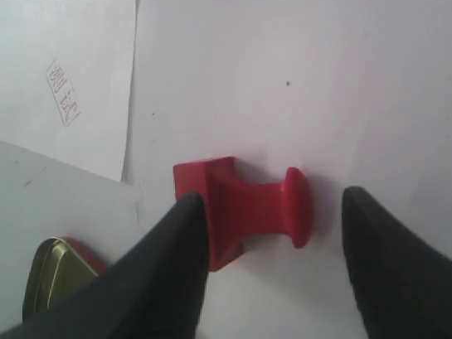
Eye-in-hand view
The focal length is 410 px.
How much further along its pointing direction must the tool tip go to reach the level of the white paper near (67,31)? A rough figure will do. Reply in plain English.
Still 140 mm.
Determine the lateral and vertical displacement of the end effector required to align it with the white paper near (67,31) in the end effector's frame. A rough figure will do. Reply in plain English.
Move the gripper 111 mm left and 38 mm up.
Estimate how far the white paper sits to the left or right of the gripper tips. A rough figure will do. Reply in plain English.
111 mm left, more or less.
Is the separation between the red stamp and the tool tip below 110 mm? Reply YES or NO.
NO.
